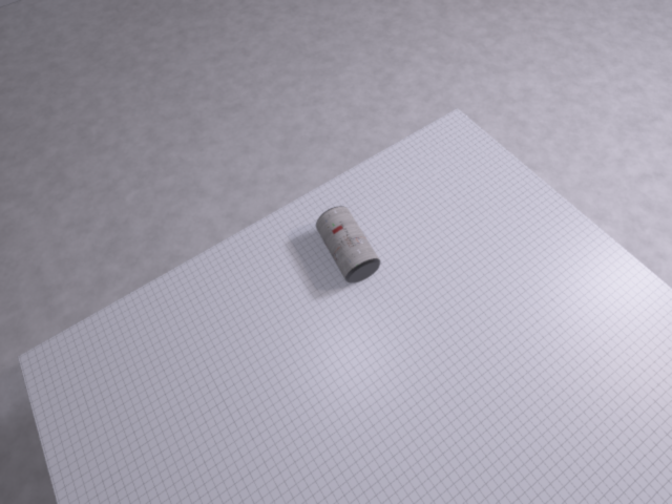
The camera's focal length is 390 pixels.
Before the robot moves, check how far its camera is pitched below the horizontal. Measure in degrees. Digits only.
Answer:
62
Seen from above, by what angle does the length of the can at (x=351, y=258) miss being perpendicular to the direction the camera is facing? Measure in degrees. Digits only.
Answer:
64
